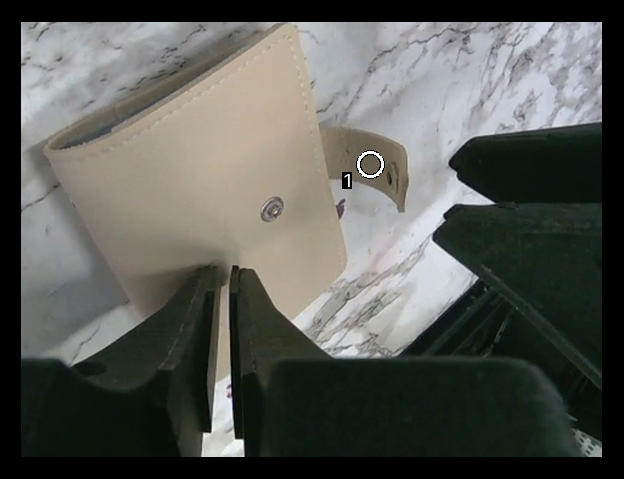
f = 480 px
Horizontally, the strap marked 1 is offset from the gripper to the right.
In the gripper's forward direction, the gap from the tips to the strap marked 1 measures thirty-eight millimetres.
